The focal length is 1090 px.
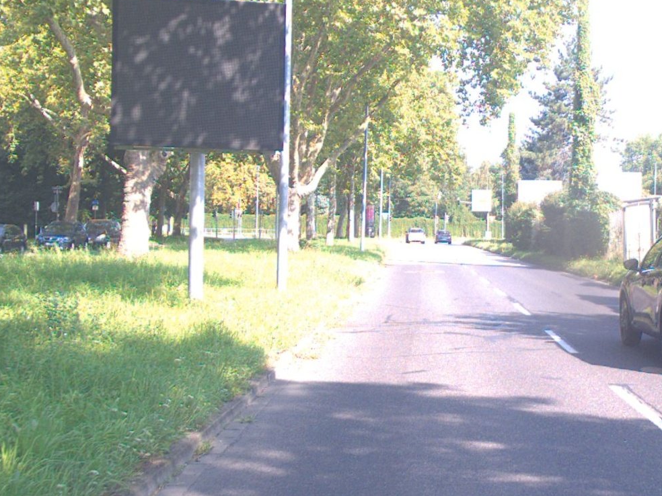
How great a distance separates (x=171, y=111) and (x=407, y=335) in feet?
15.3

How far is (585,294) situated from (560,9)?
16.4m

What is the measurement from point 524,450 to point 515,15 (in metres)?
27.9

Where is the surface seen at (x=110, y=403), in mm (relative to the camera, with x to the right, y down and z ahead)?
(-1407, 957, 7248)

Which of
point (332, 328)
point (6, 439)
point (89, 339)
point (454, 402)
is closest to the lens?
point (6, 439)

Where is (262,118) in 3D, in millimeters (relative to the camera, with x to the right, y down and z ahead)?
(-1005, -1835, 16356)

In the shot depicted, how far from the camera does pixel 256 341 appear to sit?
37.8 ft

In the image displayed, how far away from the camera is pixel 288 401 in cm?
956

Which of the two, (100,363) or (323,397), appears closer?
(100,363)

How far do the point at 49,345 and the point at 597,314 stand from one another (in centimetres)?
1191

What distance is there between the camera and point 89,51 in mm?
29309

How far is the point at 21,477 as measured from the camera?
17.4 ft

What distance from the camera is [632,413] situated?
8.56 meters

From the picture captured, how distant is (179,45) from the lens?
53.0 feet

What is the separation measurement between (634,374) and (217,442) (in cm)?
510

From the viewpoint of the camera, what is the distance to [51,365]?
8047mm

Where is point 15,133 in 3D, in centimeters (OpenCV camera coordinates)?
(-2019, -708, 7278)

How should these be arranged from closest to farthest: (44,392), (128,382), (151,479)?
(151,479) < (44,392) < (128,382)

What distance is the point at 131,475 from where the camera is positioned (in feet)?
20.3

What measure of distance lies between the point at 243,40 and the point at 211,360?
7.70 m

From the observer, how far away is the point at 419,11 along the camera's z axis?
29.5 metres

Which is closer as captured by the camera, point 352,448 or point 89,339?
point 352,448

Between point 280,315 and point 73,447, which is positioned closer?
point 73,447
